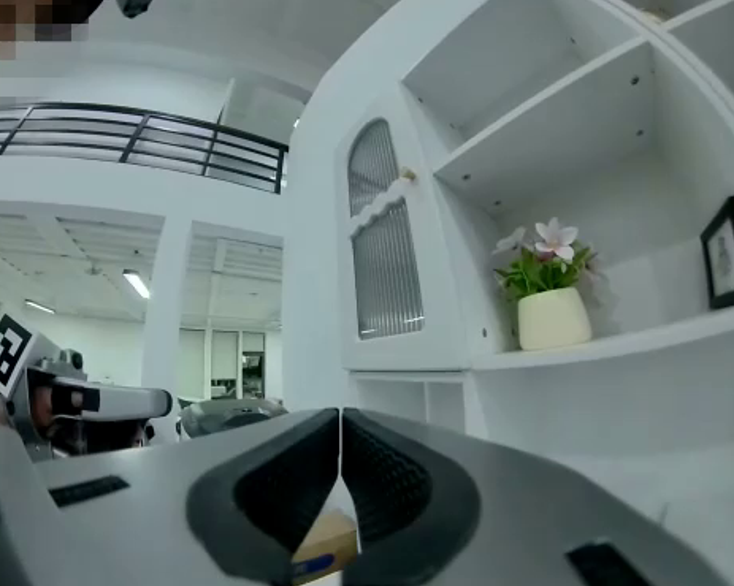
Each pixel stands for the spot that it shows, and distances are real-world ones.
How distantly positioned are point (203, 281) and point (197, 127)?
189.7 centimetres

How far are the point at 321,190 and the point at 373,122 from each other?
3.183 ft

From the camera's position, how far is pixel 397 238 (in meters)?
0.432

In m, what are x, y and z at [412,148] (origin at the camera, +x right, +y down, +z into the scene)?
(0.089, -0.268, 0.405)

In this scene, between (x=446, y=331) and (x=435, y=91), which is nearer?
(x=446, y=331)

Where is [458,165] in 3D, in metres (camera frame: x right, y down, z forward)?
(0.156, -0.211, 0.364)

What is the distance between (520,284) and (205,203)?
212.0cm

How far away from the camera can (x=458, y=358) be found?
30.6 cm

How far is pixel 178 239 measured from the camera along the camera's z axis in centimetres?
145.7

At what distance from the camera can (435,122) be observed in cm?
48.5

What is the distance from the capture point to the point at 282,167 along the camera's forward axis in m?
2.366

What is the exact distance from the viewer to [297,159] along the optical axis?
6.632 feet

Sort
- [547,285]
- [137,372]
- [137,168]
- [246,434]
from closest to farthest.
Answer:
1. [246,434]
2. [547,285]
3. [137,168]
4. [137,372]

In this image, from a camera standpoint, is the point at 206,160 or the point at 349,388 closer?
the point at 349,388

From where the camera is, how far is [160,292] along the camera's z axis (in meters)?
1.319

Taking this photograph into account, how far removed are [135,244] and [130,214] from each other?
999 mm

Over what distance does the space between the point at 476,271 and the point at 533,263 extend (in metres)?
0.090

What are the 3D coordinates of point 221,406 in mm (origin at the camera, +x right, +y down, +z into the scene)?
(-663, 527, 927)

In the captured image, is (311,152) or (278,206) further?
(278,206)

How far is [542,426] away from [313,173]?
1.793 metres

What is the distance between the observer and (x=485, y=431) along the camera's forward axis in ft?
0.944

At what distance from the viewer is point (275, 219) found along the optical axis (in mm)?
1993

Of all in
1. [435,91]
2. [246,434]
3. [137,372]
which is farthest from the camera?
[137,372]
